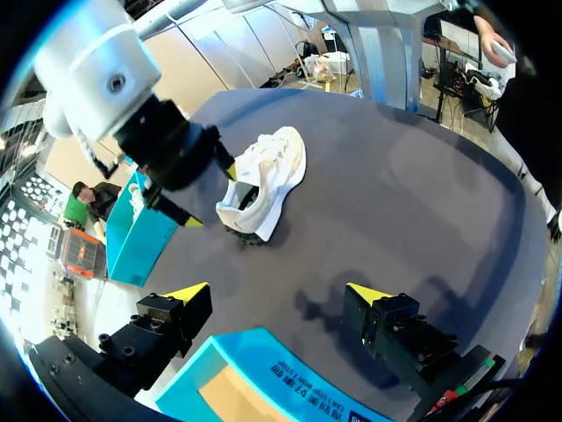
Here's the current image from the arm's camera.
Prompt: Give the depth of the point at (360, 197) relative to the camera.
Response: 34.5 centimetres.

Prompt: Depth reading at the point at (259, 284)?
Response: 35.0 centimetres.

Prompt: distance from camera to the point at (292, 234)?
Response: 37.0 centimetres.

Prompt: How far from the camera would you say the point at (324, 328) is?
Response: 26.8 centimetres.

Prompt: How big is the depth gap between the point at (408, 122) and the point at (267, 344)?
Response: 11.4 centimetres.

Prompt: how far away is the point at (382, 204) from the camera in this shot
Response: 32.1 centimetres.

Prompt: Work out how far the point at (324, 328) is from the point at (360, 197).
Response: 25.3 centimetres.

